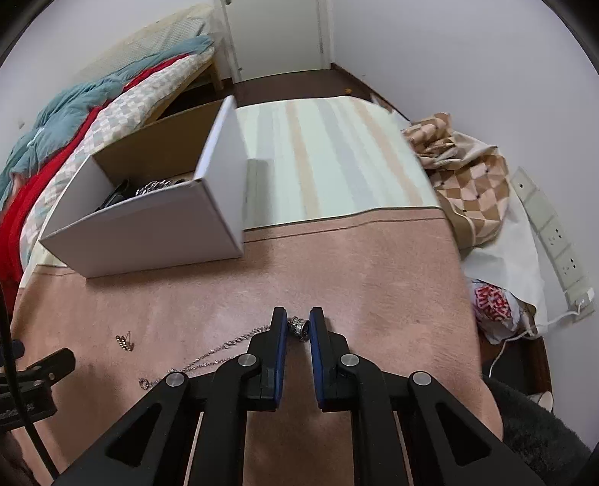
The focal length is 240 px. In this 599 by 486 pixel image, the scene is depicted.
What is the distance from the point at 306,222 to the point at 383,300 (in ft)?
0.255

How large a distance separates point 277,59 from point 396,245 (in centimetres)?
231.1

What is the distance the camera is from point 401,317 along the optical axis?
0.125 meters

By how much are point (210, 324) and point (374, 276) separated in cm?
10.7

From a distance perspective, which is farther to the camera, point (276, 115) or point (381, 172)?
point (276, 115)

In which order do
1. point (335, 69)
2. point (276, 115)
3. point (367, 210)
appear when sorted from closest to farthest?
point (367, 210)
point (276, 115)
point (335, 69)

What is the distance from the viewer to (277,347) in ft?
0.272

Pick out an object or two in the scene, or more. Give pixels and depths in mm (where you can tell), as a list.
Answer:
- white cardboard box [147,236]: 126 mm
- power strip [554,239]
- striped cloth [330,156]: 213 mm
- checked bag [471,186]: 482 mm
- silver necklace [226,345]

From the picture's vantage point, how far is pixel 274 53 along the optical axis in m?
1.618

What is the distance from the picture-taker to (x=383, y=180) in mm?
189

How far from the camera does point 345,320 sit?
0.420 feet

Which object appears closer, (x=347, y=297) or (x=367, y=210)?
(x=347, y=297)

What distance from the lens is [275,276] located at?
14.8cm

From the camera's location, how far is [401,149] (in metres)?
0.211

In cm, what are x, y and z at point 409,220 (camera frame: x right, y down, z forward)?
(8.3, -1.7, 16.4)

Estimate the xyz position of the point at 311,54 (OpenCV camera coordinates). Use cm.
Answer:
(11.9, -177.2, 167.3)

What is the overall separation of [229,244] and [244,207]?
0.163 ft

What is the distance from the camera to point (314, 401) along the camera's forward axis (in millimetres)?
103
